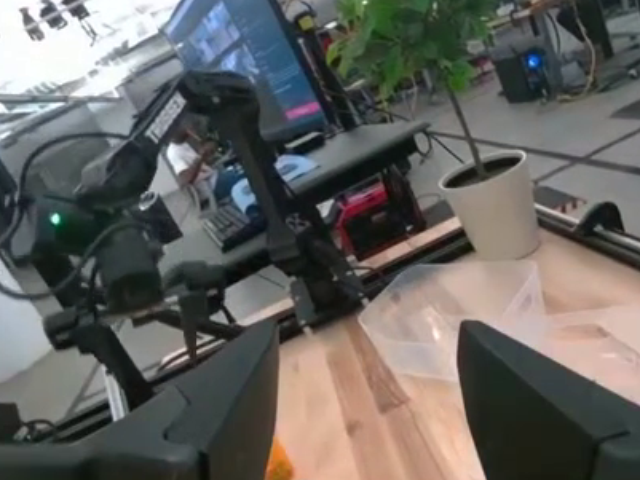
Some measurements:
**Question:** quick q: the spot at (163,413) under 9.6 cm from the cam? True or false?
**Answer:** True.

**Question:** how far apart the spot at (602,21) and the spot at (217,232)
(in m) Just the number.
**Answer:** 4.188

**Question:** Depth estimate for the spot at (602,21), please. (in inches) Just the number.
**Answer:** 166.3

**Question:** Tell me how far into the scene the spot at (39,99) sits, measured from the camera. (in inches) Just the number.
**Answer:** 159.0

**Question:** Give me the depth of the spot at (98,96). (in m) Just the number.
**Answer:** 4.186

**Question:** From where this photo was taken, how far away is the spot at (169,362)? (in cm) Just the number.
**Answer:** 96.8

